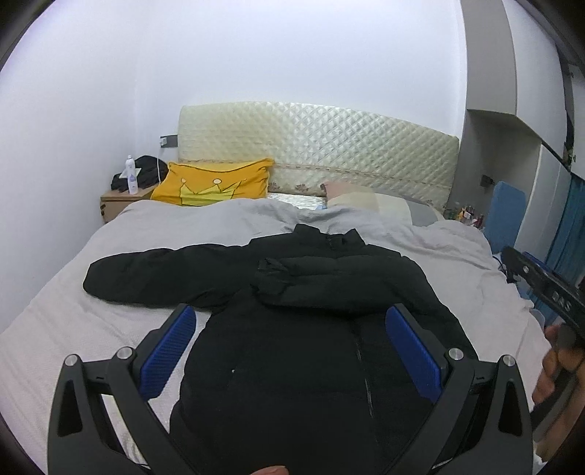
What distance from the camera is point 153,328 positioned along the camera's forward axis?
0.376 metres

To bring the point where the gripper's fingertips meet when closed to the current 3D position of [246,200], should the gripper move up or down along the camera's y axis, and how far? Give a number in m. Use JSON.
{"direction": "up", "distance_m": 0.182}

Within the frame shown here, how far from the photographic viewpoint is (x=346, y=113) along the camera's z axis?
101.6cm

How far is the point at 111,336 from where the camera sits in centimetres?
32.7

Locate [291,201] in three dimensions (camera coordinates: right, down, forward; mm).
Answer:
(7, -196, 1116)

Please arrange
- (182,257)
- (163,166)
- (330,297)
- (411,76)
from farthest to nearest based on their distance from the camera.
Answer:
(163,166)
(411,76)
(182,257)
(330,297)

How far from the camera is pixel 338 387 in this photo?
10.62 inches

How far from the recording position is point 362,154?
3.597 feet

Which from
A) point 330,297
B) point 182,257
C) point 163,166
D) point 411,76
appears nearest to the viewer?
point 330,297

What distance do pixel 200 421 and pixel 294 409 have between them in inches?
4.98

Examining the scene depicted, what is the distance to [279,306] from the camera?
427 mm

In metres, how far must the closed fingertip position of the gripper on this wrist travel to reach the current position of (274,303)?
0.282

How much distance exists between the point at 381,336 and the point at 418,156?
3.607 feet

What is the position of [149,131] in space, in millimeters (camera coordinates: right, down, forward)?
(-949, -743, 1174)

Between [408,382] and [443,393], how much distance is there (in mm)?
314

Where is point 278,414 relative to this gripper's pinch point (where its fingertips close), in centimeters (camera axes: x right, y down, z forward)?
(-1.5, 19.2, 9.9)

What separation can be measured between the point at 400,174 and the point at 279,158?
0.679 meters

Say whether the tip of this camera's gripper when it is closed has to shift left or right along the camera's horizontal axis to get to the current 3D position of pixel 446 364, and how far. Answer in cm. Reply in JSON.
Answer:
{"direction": "right", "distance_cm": 5.9}

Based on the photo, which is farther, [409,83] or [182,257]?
[409,83]

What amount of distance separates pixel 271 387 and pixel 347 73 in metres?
1.358

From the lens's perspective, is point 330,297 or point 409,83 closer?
point 330,297

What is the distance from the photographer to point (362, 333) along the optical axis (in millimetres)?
370

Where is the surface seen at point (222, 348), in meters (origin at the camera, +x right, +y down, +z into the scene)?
(-0.110, 0.176, 0.327)

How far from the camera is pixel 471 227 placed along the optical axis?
2.808 feet

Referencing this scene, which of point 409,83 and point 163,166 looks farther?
point 163,166

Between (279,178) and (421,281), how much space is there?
93.0 cm

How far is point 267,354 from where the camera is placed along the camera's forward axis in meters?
0.325
